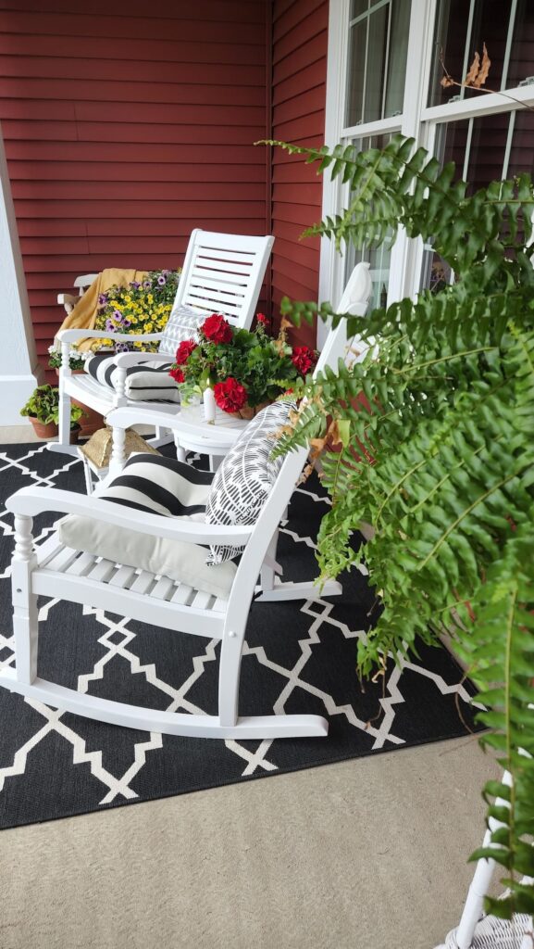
how far away is the yellow throw blanket from the camera in this shot
Roughly is fine. Tell me briefly.
=> Somewhere near 3.9m.
